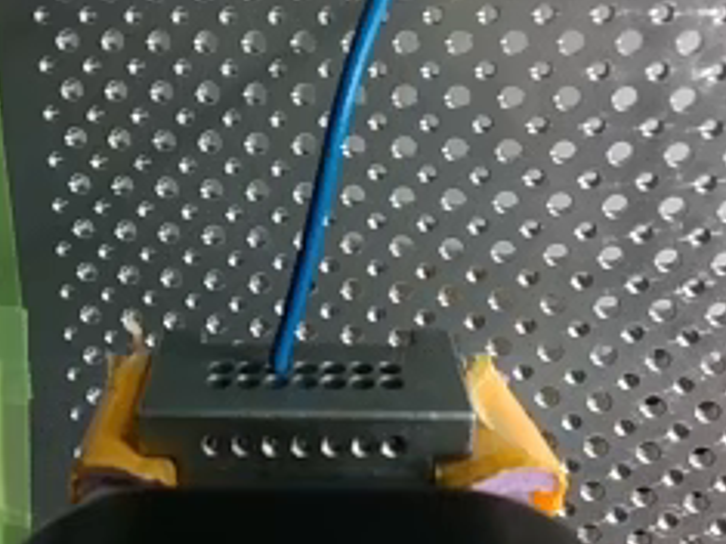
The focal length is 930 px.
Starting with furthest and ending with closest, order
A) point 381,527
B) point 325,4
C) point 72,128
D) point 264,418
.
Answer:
point 72,128 > point 325,4 > point 264,418 > point 381,527

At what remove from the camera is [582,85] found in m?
0.349

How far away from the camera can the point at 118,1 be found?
0.367m

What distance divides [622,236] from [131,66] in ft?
0.676

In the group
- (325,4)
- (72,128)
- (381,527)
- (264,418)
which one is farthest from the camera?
(72,128)

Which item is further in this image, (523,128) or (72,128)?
(72,128)

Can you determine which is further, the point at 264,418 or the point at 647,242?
the point at 647,242

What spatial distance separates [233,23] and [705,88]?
6.97 inches

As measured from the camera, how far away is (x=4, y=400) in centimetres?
43.2

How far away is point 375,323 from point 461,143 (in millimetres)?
83

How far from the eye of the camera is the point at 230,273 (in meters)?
0.394

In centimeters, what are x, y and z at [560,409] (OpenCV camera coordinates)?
(8.0, 5.6, 38.8)

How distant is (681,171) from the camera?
353 mm

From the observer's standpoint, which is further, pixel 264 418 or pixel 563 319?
pixel 563 319

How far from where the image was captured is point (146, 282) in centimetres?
40.1

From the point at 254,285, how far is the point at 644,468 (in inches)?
6.93

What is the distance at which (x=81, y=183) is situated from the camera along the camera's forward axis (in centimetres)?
39.6

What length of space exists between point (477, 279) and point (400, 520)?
11.74 inches

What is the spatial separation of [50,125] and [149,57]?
0.180ft

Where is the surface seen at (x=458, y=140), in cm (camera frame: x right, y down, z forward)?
(3.7, -5.1, 36.4)

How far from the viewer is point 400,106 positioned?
0.362 meters

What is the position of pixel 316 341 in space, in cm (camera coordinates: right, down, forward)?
(-2.0, 3.0, 39.7)

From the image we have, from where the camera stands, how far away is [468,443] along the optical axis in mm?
114
